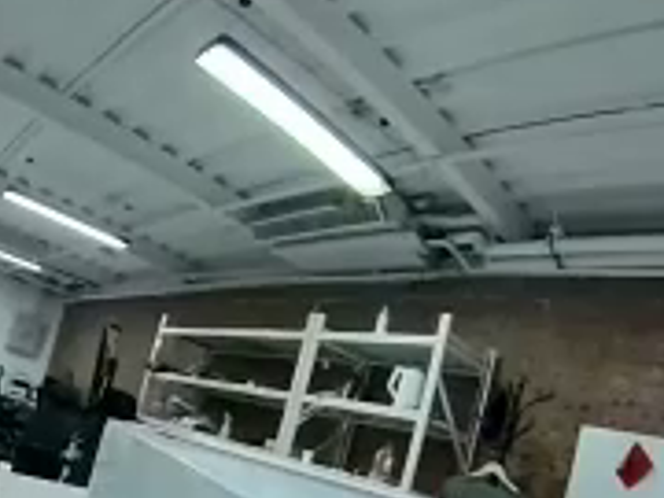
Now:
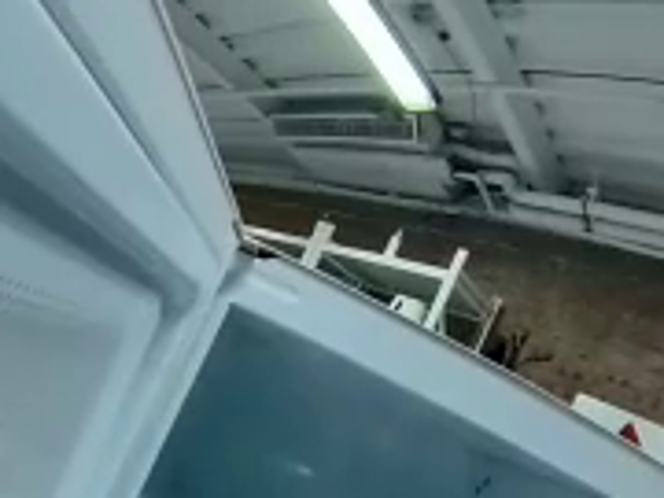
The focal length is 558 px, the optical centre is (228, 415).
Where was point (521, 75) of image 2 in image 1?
[464, 141]
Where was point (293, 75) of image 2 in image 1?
[260, 184]
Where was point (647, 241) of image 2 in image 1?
[619, 263]
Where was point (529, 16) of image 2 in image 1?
[455, 87]
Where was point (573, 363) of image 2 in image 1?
[577, 396]
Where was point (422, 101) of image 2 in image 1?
[376, 186]
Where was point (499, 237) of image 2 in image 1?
[483, 290]
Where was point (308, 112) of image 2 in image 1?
[279, 215]
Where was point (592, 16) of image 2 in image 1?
[510, 73]
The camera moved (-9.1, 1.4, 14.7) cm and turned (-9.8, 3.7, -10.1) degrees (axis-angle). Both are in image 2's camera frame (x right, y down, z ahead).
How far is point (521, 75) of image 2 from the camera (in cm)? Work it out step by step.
In image 1: (464, 141)
Lens distortion: too large to triangulate
Depth by eye ≈ 233.2 cm
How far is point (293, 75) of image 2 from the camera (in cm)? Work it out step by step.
In image 1: (260, 184)
Lens distortion: too large to triangulate
Depth by eye ≈ 344.2 cm
